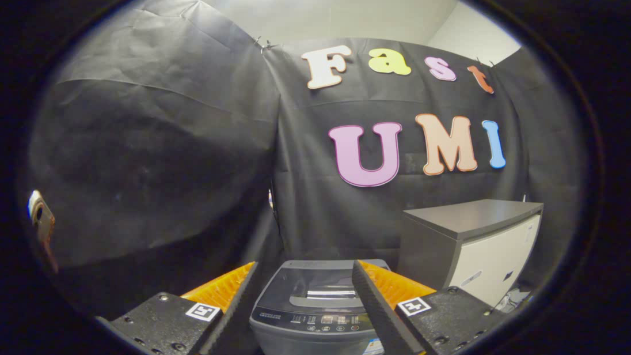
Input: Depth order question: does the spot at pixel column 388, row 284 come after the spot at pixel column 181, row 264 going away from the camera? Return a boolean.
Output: false
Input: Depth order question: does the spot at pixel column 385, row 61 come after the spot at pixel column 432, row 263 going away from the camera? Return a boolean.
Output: true
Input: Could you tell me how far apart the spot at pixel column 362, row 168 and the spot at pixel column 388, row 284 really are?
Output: 420 millimetres
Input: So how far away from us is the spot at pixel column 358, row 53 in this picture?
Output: 472 millimetres
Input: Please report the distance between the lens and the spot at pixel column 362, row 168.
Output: 497 millimetres
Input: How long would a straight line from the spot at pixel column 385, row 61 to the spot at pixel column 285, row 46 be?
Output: 339 millimetres
